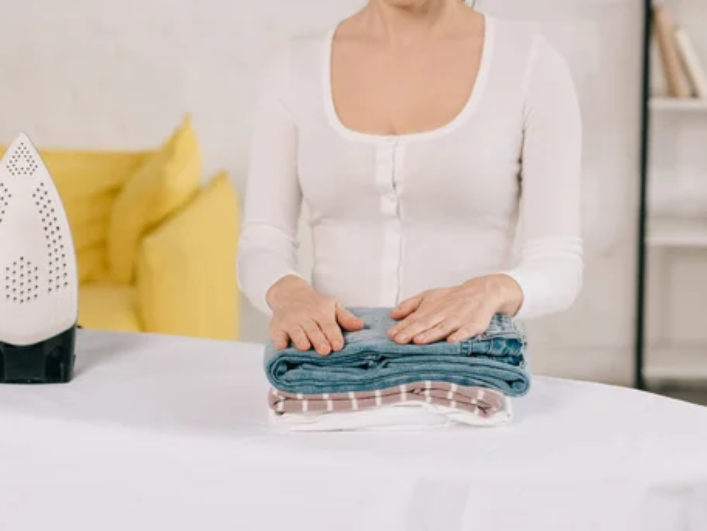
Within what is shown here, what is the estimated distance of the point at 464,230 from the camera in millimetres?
1651

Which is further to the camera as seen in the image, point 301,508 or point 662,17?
point 662,17

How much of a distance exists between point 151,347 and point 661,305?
293 cm

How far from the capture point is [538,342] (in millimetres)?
4242

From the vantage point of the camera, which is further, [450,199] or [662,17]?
[662,17]

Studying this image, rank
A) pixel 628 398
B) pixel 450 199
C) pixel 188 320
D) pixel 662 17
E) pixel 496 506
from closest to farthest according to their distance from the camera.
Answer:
1. pixel 496 506
2. pixel 628 398
3. pixel 450 199
4. pixel 188 320
5. pixel 662 17

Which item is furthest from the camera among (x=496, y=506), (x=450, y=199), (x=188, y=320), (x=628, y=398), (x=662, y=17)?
(x=662, y=17)

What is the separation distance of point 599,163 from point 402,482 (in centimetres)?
312

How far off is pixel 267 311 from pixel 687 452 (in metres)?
0.55

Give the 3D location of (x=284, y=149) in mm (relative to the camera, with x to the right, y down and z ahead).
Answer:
(-90, -151, 1680)

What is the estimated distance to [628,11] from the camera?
4086mm

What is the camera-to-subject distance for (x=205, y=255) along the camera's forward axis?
10.9 feet

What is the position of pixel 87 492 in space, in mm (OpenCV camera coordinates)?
(-260, 222, 1253)

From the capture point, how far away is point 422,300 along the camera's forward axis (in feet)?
4.44

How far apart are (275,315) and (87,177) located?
231 cm

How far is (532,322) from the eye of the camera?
418 centimetres

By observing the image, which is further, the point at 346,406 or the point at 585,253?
the point at 585,253

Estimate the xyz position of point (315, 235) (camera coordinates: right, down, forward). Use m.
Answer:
(-0.05, -0.04, 1.73)

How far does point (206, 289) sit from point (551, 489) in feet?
7.39

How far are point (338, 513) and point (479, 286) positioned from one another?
0.34m

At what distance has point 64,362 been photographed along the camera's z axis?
4.74 feet

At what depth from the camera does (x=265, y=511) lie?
3.92 feet

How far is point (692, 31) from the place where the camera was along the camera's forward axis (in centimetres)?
408
